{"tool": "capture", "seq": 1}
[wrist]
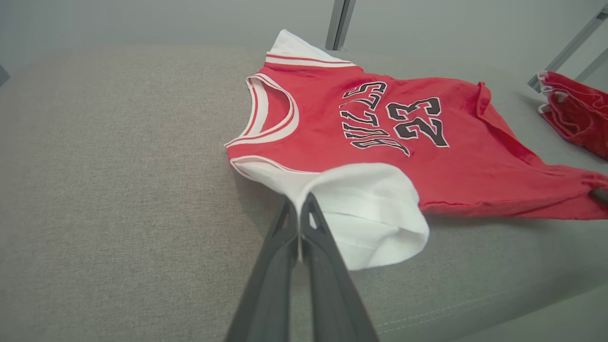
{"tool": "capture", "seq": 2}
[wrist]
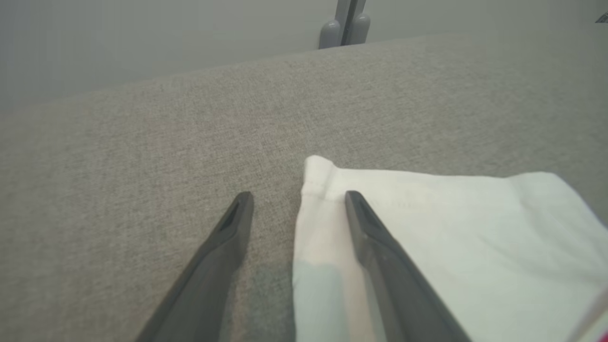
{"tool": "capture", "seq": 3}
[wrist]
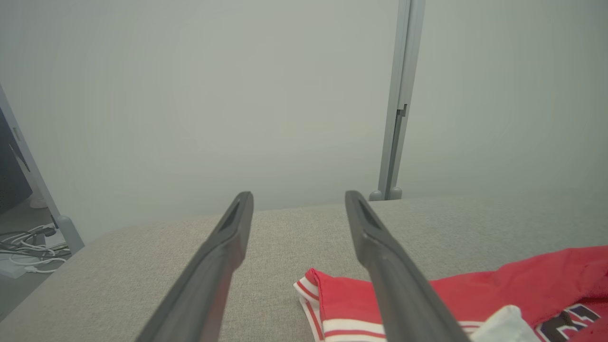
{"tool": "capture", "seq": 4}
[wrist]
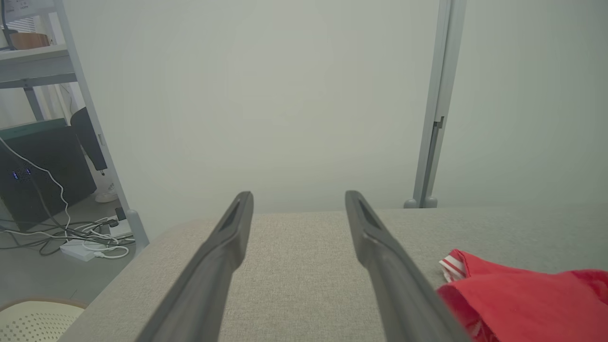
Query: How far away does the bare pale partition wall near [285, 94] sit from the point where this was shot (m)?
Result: About 0.668 metres
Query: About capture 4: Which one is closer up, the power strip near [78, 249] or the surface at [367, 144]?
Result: The surface at [367, 144]
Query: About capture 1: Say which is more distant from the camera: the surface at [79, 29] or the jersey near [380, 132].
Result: The surface at [79, 29]
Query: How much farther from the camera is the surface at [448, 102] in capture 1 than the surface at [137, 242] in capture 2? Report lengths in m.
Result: 0.283 metres
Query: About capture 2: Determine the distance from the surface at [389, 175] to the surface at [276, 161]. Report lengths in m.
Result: About 0.056 metres
